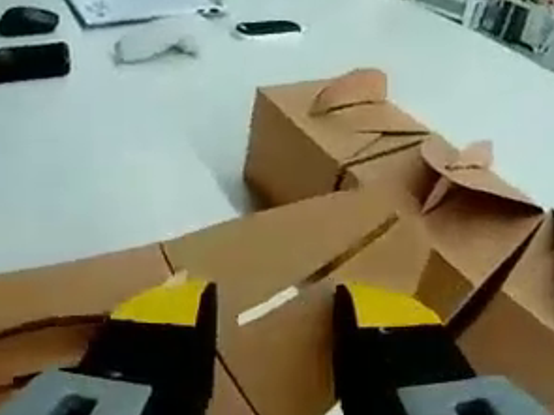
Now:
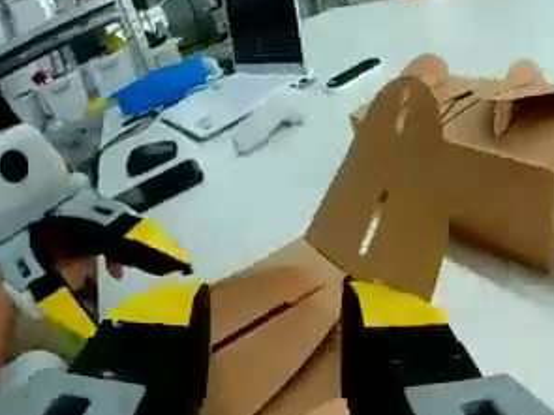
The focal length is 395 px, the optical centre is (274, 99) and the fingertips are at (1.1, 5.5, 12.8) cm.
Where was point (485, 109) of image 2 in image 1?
[419, 169]
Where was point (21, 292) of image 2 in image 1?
out of view
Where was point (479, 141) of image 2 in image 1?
[403, 205]
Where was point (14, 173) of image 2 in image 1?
out of view
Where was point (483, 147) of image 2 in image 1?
[408, 217]
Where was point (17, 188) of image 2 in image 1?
out of view
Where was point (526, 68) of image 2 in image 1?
[482, 152]
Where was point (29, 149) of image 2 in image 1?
out of view
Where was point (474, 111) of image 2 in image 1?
[402, 161]
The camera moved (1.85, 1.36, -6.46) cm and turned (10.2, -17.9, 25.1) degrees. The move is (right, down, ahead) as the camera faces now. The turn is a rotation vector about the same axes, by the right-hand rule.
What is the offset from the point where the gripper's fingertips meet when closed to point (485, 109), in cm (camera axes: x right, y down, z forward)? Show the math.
Match in image 1: (419, 169)
Lens distortion: too large to triangulate
Depth by eye: about 23.9 cm
Right of the camera: about 14.2 cm
Down from the camera: about 0.7 cm
Offset = (right, down, depth) - fingertips = (14.2, 0.7, 23.9) - (1.1, 5.5, 12.8) = (13.1, -4.8, 11.1) cm
Between the fingers? no
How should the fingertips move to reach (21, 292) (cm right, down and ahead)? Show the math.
Match in image 1: out of view, so can't triangulate
Depth by eye: about 17.4 cm
Right of the camera: about -14.7 cm
Down from the camera: about 11.1 cm
Offset = (right, down, depth) - fingertips = (-14.7, 11.1, 17.4) - (1.1, 5.5, 12.8) = (-15.8, 5.6, 4.6) cm
Between the fingers? no
